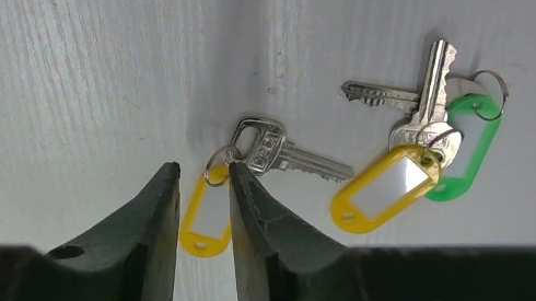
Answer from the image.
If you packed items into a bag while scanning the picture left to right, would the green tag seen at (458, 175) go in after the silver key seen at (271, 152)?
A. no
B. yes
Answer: B.
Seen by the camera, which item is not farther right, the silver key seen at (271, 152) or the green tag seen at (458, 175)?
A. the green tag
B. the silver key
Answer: B.
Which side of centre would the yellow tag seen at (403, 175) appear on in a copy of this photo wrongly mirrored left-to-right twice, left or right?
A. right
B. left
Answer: A.
